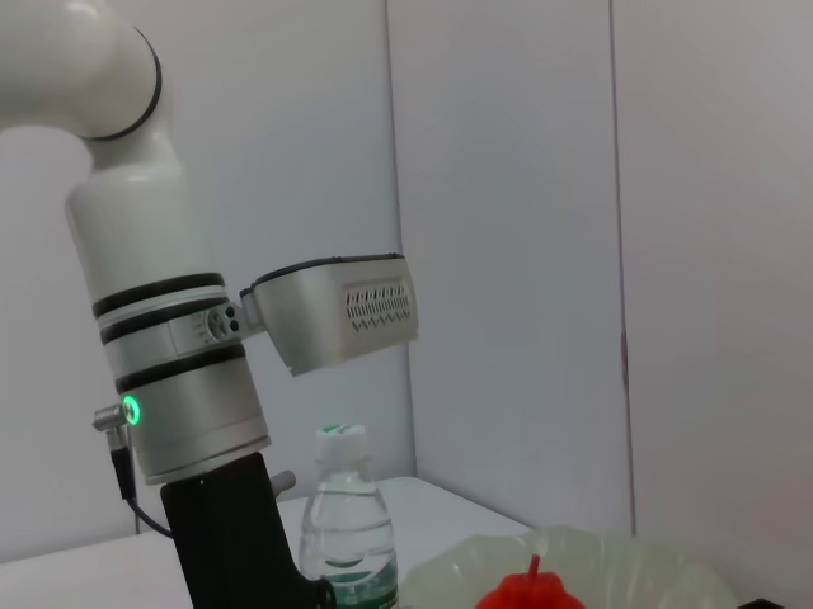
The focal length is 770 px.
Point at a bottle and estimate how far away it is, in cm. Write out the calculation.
Location: (348, 533)
Edges: (302, 519), (389, 516)
Size in pixels = sqrt((389 - 302)^2 + (519 - 516)^2) = 87 px
Actual size: about 5.2 cm
Distance = focal length * actual size / size in pixels = 770 * 5.2 / 87 = 46.0 cm
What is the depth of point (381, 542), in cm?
46.2
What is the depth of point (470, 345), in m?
0.871
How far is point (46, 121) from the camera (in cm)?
34.4
